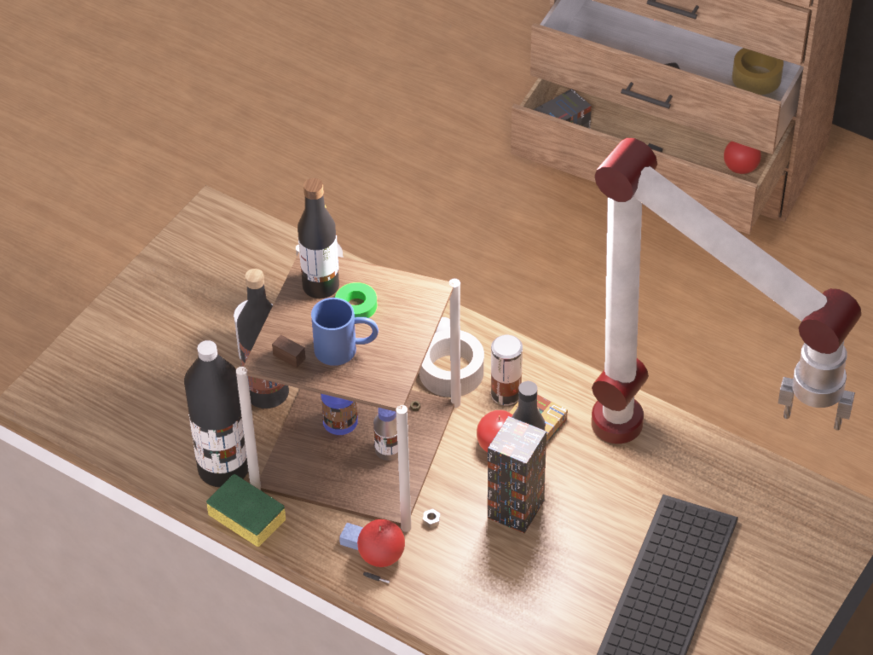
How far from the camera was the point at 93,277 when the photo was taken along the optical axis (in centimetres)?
496.9

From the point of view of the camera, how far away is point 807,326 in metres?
3.347

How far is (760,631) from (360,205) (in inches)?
71.91

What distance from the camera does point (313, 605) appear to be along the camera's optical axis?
3169 mm

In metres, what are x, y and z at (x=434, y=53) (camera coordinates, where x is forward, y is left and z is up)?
(5.428, 0.005, 0.658)

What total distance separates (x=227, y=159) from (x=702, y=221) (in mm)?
2044

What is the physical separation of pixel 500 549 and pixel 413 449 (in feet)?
0.812

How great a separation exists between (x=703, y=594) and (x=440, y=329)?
2.262 ft

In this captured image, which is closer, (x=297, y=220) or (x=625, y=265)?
(x=625, y=265)

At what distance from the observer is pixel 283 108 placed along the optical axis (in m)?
5.309

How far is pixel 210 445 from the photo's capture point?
3.703 metres

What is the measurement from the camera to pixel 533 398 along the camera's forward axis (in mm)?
3622

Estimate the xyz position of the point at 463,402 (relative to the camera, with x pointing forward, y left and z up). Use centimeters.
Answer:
(389.9, -4.6, -13.0)

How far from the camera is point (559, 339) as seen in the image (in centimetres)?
483.5

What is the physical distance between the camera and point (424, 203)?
5.103 meters

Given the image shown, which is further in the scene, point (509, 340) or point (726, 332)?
point (726, 332)
